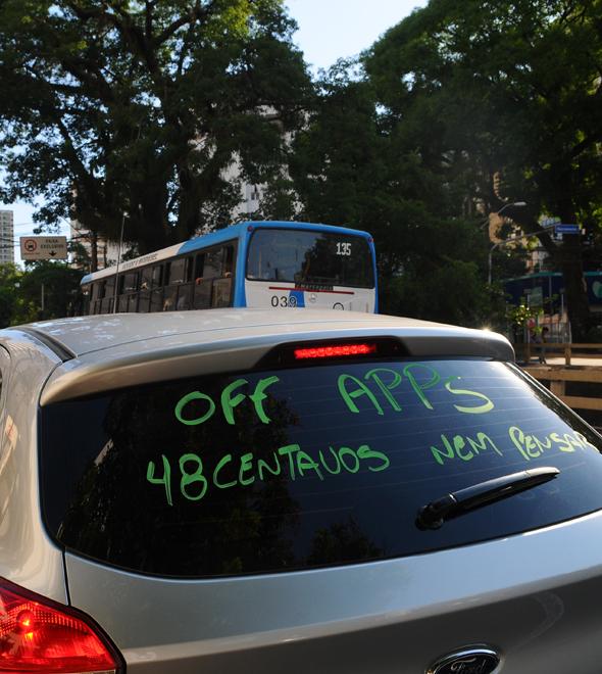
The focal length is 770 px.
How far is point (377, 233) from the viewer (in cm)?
3078

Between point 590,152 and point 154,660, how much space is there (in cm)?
3549

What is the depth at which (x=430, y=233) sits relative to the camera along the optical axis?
30797 millimetres

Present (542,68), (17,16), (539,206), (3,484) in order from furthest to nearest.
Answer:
(539,206), (542,68), (17,16), (3,484)

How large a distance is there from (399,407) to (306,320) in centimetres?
45

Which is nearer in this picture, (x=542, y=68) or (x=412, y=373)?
(x=412, y=373)

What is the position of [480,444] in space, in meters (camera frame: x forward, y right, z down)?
(1.83, 0.42, 0.25)

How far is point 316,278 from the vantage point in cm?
1571

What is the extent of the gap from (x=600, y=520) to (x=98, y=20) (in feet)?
95.7

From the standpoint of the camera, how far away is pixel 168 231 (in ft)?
94.9

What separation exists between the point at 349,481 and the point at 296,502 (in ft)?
0.41

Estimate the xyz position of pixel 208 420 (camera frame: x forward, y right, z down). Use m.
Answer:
(1.61, -0.19, 0.17)

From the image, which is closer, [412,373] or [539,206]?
[412,373]

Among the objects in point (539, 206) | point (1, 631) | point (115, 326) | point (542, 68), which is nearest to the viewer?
point (1, 631)

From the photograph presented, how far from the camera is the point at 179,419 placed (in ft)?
5.23

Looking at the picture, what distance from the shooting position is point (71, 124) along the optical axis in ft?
95.1

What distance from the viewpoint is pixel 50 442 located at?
158 centimetres

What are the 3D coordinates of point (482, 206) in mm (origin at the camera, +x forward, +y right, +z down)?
(44812, 10487, -7533)

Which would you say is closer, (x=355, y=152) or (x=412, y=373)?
(x=412, y=373)

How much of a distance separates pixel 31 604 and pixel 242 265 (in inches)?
528

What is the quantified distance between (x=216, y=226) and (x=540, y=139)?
1353cm

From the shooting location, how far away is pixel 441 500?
1619 millimetres

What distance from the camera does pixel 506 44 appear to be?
98.1 ft
